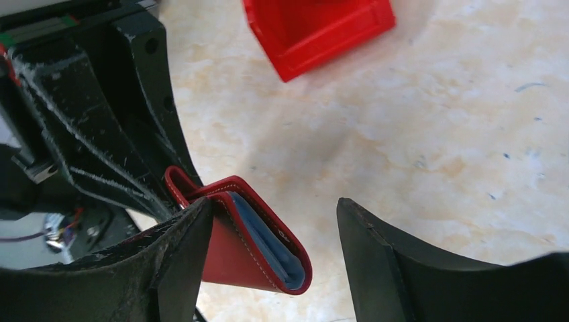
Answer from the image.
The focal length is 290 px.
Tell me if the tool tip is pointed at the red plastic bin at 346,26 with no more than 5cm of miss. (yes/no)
no
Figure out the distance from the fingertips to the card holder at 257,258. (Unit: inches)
1.2in
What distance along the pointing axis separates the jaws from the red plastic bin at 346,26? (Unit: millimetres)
186mm
